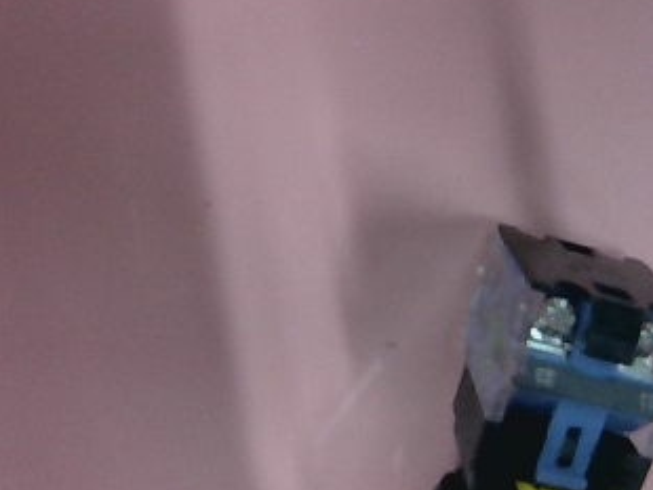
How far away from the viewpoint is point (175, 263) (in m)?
0.185

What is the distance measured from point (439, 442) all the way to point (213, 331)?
0.050 meters

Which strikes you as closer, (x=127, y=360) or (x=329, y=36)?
(x=329, y=36)

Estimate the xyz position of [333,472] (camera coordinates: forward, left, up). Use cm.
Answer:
(19.9, -0.2, -4.6)

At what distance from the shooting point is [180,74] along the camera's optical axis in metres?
0.174

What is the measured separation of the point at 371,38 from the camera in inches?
6.75

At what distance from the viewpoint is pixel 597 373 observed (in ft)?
0.487

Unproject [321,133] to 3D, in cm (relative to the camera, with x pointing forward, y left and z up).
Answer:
(17.7, 0.1, 2.0)

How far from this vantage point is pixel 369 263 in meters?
0.185

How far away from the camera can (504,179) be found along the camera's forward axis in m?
0.179

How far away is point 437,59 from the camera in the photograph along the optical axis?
17.2 centimetres

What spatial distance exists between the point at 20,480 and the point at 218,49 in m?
0.096

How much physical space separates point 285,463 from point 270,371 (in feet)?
0.067

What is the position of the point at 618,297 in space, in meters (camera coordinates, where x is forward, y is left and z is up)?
(0.149, -0.045, -0.008)

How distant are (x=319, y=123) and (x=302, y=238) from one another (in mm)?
22

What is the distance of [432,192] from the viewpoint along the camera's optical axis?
0.180 meters

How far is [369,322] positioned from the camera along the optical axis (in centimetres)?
18.8

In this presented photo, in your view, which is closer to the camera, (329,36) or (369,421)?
(329,36)

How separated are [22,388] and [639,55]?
0.132m
